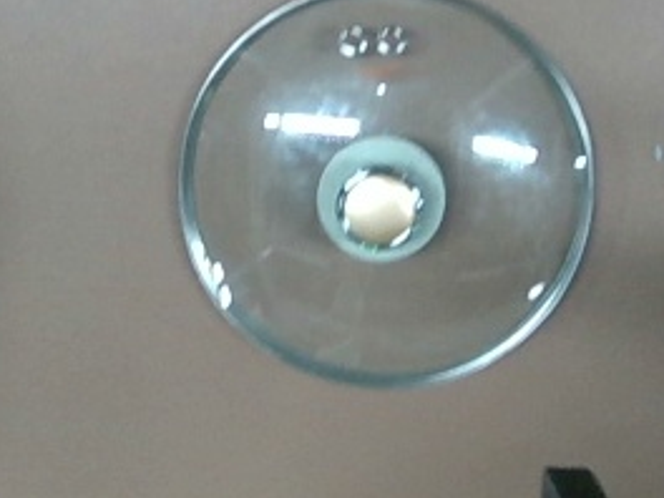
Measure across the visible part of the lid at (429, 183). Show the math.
Actual size ≈ 24.0 cm
Edge pixels: (182, 183), (592, 183)
Size in pixels = 592 − 182 = 410 px
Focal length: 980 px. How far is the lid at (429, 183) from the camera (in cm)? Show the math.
Distance = focal length × actual size ÷ size in pixels = 980 × 24.0 ÷ 410 = 57.4 cm
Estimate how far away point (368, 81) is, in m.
0.565
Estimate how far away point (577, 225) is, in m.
0.569
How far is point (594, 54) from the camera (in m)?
0.553
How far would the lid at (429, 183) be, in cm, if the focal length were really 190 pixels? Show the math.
Distance = focal length × actual size ÷ size in pixels = 190 × 24.0 ÷ 410 = 11.1 cm
